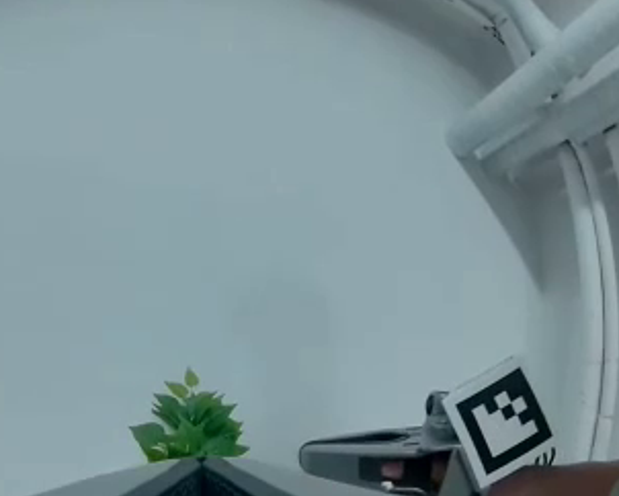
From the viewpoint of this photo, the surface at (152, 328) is 62.7cm away.
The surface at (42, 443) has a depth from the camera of 42.8cm.
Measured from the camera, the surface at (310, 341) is 78.5cm away.
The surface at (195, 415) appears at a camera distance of 51.5cm.
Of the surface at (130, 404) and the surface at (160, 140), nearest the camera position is the surface at (130, 404).
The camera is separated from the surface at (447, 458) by 18.7cm.
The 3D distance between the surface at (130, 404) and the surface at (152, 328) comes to 18.9cm.
